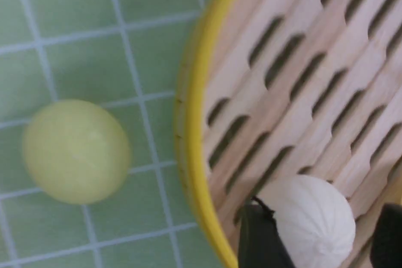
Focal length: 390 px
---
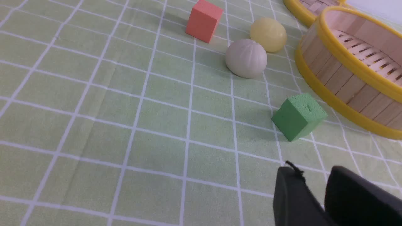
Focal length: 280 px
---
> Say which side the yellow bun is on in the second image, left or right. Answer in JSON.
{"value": "right"}
